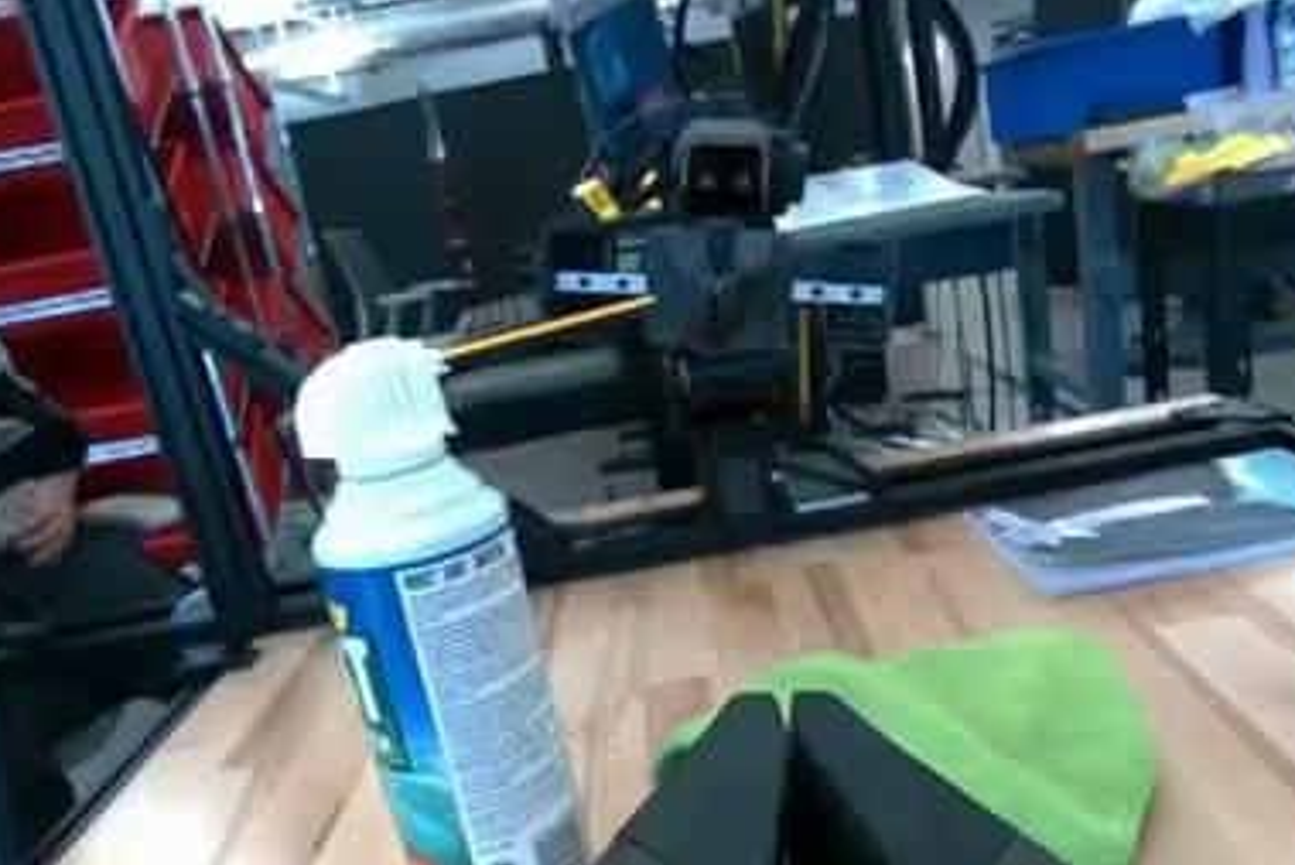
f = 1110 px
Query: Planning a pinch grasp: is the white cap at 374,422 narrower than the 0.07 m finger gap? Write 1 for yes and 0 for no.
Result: 1
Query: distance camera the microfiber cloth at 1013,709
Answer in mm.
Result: I'd say 420 mm.
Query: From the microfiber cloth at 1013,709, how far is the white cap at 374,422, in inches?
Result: They're about 10.0 in apart.
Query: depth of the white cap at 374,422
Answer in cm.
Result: About 35.3 cm.
